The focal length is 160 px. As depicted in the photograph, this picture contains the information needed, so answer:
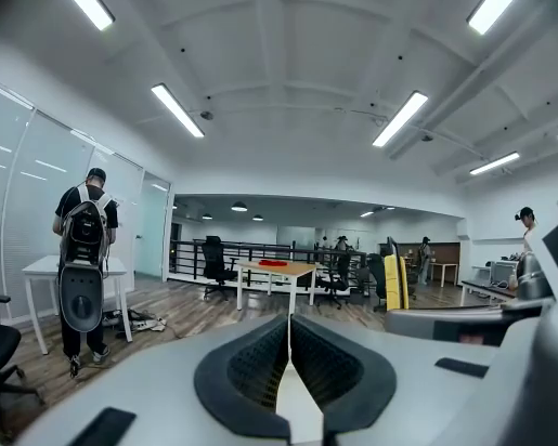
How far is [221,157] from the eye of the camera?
3605 millimetres

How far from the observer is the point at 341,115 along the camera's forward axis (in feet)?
8.976

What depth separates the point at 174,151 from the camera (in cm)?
333.9

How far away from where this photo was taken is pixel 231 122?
317.5 cm

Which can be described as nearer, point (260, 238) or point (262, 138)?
point (262, 138)

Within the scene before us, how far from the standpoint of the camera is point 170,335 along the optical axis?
1.351m

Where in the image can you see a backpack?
[85, 247]

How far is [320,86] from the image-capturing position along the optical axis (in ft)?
7.246

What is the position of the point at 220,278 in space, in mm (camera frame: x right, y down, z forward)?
(-1044, 974, 2716)

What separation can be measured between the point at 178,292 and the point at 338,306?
2943mm

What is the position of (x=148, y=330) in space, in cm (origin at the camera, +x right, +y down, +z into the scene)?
(-145.3, 114.6, 131.4)

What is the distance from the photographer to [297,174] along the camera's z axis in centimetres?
347.0

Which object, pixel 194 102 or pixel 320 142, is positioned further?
pixel 320 142

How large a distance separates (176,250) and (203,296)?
1.874 metres

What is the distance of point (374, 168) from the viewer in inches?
134.03

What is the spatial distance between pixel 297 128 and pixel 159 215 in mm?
3601

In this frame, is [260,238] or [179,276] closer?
[179,276]

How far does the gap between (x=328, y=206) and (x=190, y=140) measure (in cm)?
409.5
